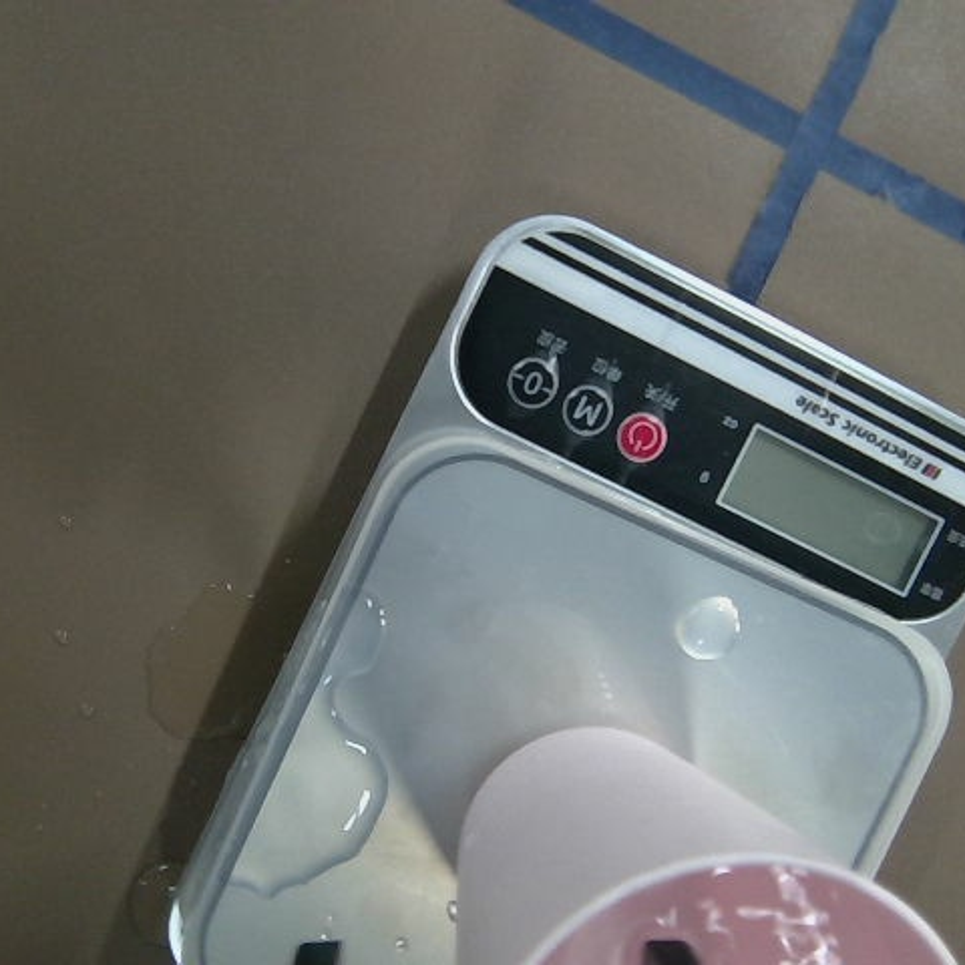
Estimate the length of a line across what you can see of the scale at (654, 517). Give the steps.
Actual span ≈ 14.6 cm
Edges: (331, 567), (891, 836)
Span in pixels = √((891 - 331)² + (836 - 567)²) = 621 px
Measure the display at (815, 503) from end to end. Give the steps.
Actual span ≈ 5.3 cm
Edges: (735, 463), (921, 556)
Span in pixels = √((921 - 735)² + (556 - 463)²) = 208 px
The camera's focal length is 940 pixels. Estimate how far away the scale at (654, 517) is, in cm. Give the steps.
Distance from the camera = focal length × actual span / span in pixels = 940 × 14.6 / 621 = 22.1 cm
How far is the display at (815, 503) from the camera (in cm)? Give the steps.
Distance from the camera = focal length × actual span / span in pixels = 940 × 5.3 / 208 = 24.0 cm
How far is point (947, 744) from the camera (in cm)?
25.7
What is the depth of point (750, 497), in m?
0.224
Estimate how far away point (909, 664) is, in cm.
21.6
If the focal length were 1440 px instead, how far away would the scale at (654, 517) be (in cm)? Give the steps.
Distance from the camera = focal length × actual span / span in pixels = 1440 × 14.6 / 621 = 33.9 cm
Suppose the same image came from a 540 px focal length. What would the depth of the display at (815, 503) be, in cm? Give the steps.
Distance from the camera = focal length × actual span / span in pixels = 540 × 5.3 / 208 = 13.8 cm
